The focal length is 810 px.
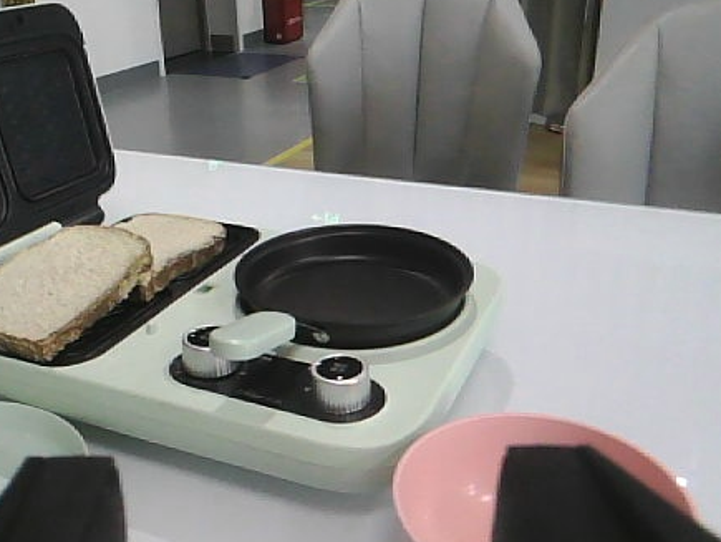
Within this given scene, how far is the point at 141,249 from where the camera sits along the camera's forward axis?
1.868ft

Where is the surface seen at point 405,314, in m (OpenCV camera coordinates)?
(0.030, 0.029, 0.552)

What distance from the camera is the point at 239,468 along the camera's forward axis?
1.598ft

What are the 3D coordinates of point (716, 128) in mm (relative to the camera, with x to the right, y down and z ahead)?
(531, -213, 1290)

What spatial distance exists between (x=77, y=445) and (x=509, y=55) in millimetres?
1431

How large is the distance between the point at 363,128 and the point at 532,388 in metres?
1.360

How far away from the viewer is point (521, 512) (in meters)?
0.099

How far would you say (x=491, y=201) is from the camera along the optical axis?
924 mm

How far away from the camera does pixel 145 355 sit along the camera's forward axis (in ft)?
1.625

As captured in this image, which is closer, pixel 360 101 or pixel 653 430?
pixel 653 430

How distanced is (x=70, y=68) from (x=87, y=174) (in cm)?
9.0

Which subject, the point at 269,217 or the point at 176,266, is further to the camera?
the point at 269,217

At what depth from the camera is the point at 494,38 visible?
1.742 metres

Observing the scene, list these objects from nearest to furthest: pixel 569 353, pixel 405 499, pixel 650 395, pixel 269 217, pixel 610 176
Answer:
1. pixel 405 499
2. pixel 650 395
3. pixel 569 353
4. pixel 269 217
5. pixel 610 176

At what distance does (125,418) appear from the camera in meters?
0.472

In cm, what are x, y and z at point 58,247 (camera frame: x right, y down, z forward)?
(-22.1, -1.7, 58.3)

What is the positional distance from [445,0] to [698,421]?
4.728ft

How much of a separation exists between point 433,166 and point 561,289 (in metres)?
1.209

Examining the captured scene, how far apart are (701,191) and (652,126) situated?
126 mm

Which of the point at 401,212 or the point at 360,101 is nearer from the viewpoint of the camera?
the point at 401,212

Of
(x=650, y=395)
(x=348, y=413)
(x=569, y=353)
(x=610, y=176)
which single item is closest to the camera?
(x=348, y=413)

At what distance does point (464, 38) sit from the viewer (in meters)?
1.792

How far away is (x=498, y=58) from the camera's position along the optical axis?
1.733 metres
